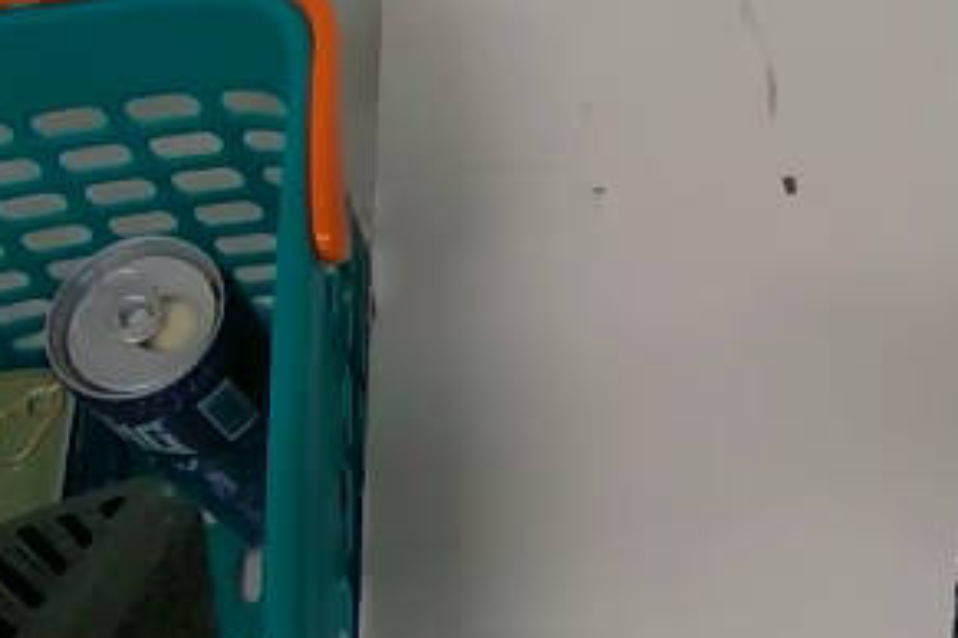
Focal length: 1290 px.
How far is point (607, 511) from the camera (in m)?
0.35
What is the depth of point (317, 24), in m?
0.35
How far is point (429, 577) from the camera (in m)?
0.35
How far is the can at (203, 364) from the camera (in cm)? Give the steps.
Real size ≈ 5.3 cm
Endpoints: (134, 445), (252, 308)
Apparent size = √((252 − 134)² + (445 − 308)²) = 181 px
Distance from the camera = focal length × real size ÷ apparent size = 1290 × 5.3 ÷ 181 = 37.8 cm
